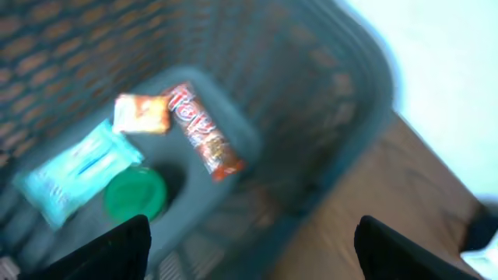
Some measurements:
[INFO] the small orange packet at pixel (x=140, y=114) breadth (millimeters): 78
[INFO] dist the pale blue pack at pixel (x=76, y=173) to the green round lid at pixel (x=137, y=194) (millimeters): 109
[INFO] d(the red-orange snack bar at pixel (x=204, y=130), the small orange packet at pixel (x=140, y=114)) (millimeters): 98
